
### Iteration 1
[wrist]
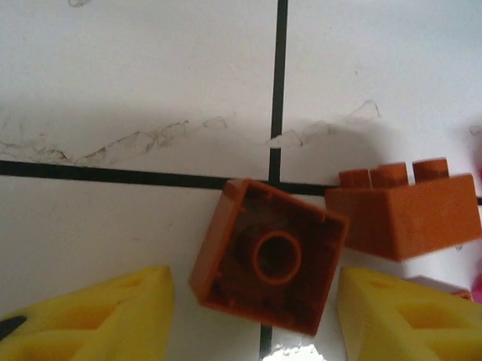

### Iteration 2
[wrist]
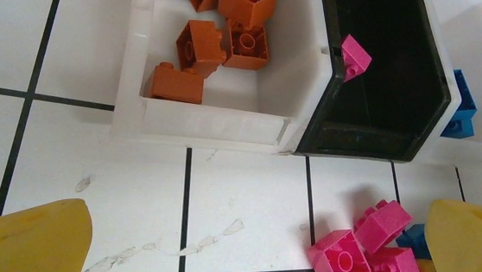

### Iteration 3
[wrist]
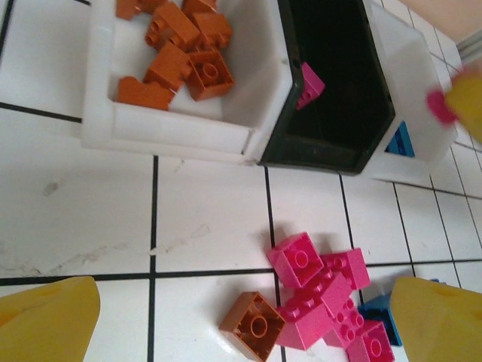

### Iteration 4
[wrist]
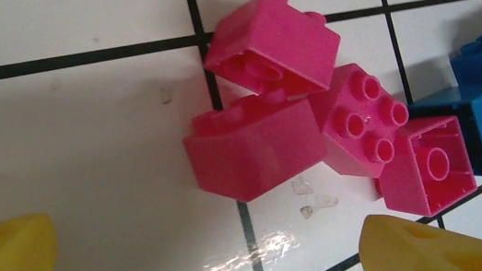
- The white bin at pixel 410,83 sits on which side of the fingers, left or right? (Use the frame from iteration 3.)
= right
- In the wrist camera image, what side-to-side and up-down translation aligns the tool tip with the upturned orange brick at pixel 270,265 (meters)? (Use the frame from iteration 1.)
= right by 0.004, up by 0.008
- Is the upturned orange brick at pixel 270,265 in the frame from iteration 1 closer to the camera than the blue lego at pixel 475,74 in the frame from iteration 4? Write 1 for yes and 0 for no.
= 1
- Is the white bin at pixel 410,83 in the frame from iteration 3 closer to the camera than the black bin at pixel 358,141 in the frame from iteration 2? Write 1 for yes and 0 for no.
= 0
